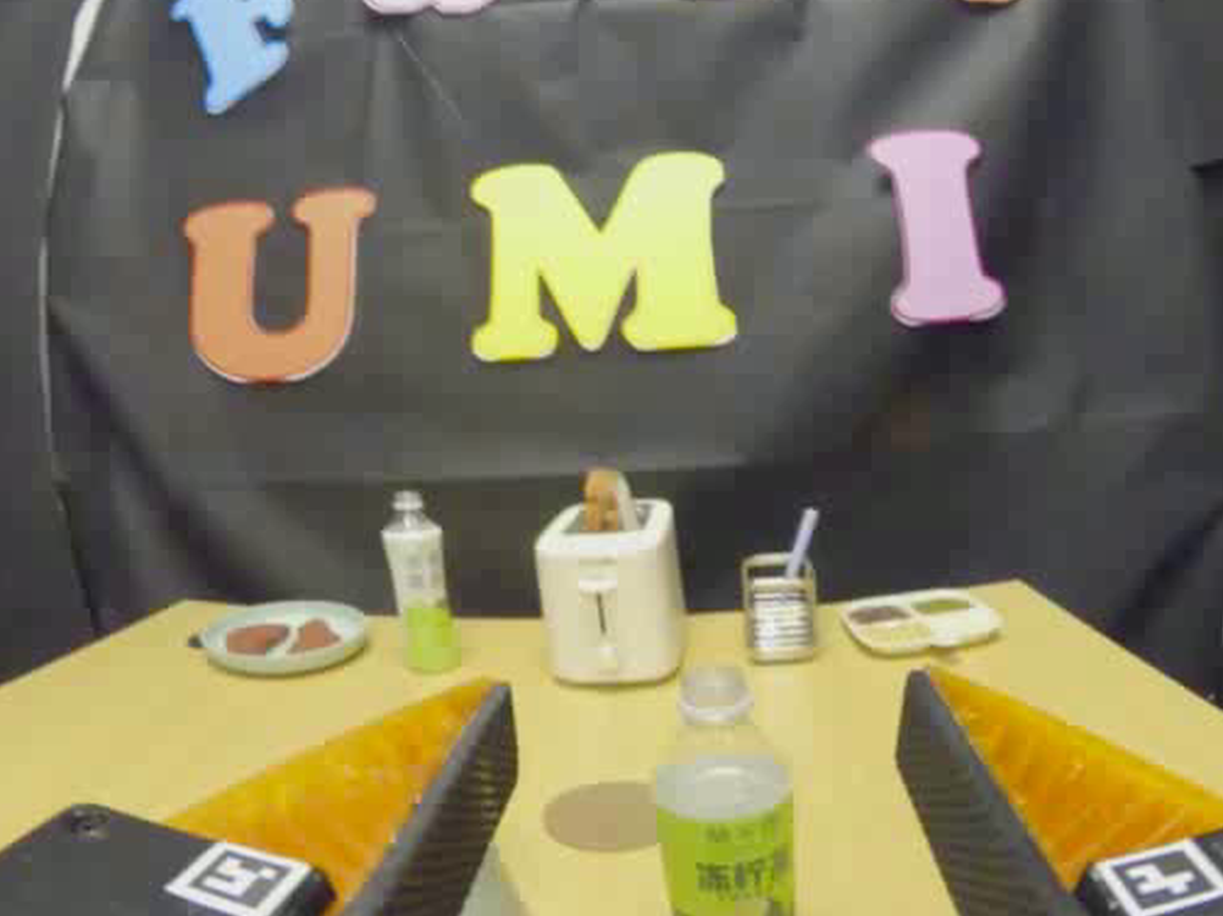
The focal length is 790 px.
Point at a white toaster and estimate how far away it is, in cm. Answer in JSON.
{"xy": [613, 577], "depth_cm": 64.7}
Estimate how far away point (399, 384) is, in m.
0.92
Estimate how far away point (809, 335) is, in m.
0.95
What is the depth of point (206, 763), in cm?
42.6
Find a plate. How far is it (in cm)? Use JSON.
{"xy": [245, 643], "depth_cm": 64.8}
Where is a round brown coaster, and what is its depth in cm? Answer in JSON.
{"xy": [591, 814], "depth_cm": 41.9}
